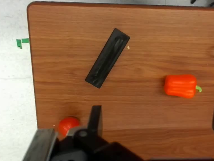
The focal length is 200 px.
Judging by the image, how wide do you think the orange-red pepper at <180, 86> is? (in cm) -> 4.4
I'm curious how long the orange-red pepper at <180, 86> is. (in cm) -> 6.3
What's the z-distance of the orange-red pepper at <180, 86> from the camera? (in cm) -> 39.1
